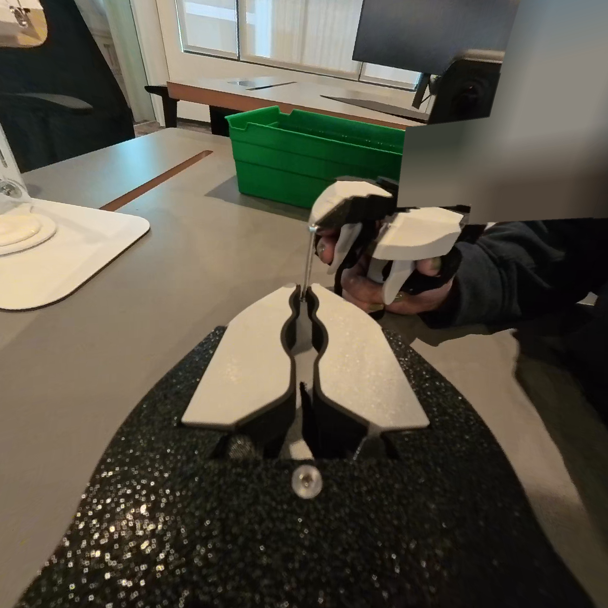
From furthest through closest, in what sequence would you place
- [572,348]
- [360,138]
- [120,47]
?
1. [120,47]
2. [360,138]
3. [572,348]

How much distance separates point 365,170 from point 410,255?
0.279m

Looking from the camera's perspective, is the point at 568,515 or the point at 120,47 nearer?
the point at 568,515

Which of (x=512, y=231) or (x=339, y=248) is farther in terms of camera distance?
(x=512, y=231)

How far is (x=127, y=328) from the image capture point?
0.662ft

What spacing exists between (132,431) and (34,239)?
31.1 cm

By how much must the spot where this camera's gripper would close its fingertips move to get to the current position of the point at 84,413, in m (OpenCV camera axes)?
(-0.133, 0.075, 0.010)

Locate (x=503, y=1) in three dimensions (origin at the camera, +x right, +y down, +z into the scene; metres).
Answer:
(1.371, -2.087, 1.757)

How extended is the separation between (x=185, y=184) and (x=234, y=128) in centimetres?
13.3

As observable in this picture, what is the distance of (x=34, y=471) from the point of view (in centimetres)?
13.1

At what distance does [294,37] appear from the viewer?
2909 mm

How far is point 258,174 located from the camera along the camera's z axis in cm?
38.9

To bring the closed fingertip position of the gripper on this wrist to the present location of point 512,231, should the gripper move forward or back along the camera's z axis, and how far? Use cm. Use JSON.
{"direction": "forward", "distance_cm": 11.4}

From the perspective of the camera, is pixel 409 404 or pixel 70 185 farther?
pixel 70 185

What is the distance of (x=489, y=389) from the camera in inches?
8.07

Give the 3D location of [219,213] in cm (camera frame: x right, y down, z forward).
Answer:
(-12.0, -12.9, 36.3)

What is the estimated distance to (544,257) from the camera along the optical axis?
0.815 feet

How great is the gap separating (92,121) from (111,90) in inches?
6.62

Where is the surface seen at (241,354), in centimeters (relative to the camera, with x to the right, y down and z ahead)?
(-2.0, 1.7, 8.3)

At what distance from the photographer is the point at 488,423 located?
18.4 cm

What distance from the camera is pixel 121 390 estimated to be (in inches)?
6.53

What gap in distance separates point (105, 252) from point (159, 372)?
0.165 meters

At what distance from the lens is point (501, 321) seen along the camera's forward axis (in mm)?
266

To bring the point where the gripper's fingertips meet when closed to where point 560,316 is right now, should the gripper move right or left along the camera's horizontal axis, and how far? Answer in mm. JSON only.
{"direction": "right", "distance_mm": 291}

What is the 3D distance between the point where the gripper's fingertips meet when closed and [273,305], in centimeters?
4.0

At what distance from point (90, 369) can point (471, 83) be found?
1.018ft

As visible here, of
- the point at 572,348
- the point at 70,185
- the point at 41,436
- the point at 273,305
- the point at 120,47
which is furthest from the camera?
the point at 120,47
